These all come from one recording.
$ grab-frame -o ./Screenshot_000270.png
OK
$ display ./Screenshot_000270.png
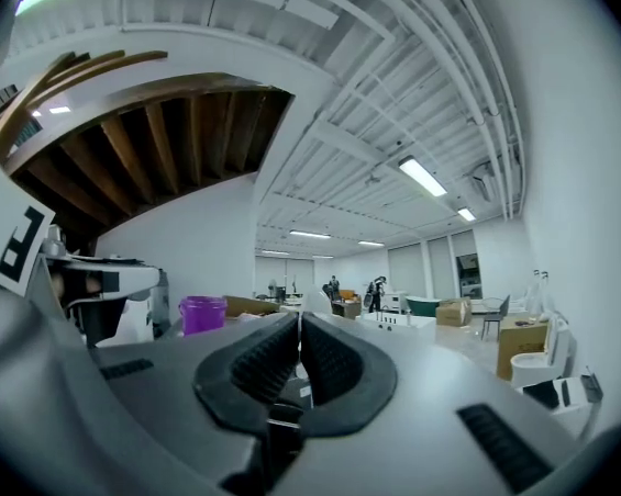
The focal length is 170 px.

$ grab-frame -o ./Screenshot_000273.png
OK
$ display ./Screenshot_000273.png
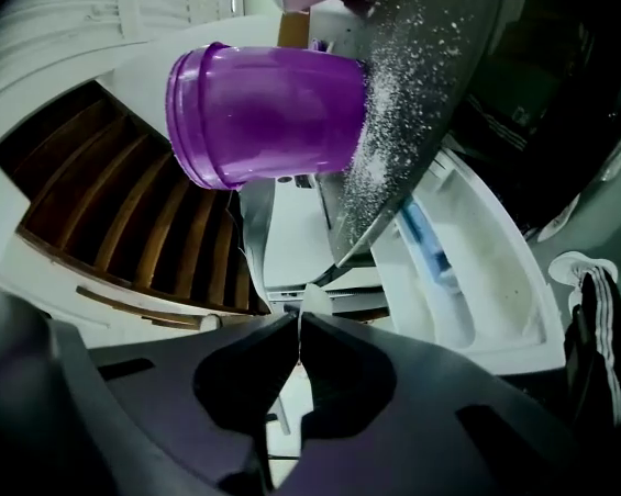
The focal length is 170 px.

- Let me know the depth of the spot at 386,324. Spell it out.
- one hundred forty-two centimetres
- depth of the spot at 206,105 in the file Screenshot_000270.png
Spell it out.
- eighty centimetres
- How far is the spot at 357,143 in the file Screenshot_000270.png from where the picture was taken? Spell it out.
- one hundred fifty-eight centimetres
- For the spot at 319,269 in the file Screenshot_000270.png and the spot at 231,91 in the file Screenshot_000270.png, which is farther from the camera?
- the spot at 319,269 in the file Screenshot_000270.png
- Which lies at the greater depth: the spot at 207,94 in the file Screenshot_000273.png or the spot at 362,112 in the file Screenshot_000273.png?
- the spot at 362,112 in the file Screenshot_000273.png
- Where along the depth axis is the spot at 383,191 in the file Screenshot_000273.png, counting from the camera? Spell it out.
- eleven centimetres
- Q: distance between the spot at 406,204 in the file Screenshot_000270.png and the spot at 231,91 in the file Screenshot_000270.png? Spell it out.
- three hundred forty-seven centimetres
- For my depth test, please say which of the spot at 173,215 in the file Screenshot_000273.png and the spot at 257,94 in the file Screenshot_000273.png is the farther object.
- the spot at 173,215 in the file Screenshot_000273.png
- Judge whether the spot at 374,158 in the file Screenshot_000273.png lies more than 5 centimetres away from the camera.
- yes
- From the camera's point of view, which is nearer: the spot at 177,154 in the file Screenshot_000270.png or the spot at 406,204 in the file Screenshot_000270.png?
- the spot at 177,154 in the file Screenshot_000270.png
